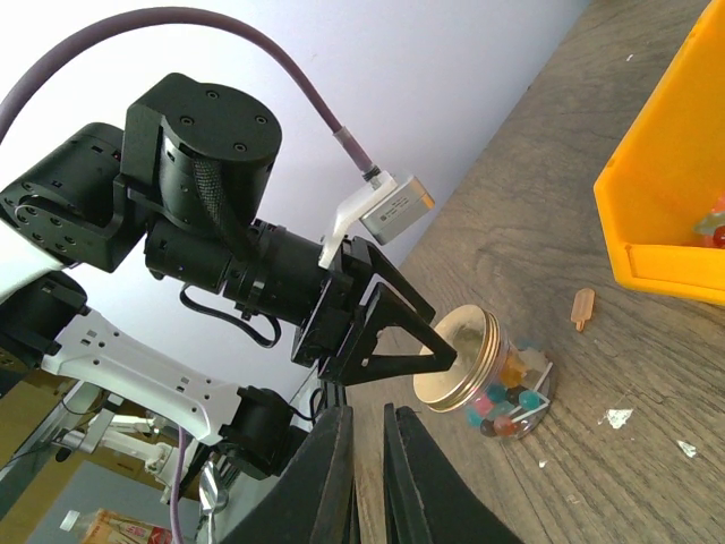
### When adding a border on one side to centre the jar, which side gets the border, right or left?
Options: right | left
right

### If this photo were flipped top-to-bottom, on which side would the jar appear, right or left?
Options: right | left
right

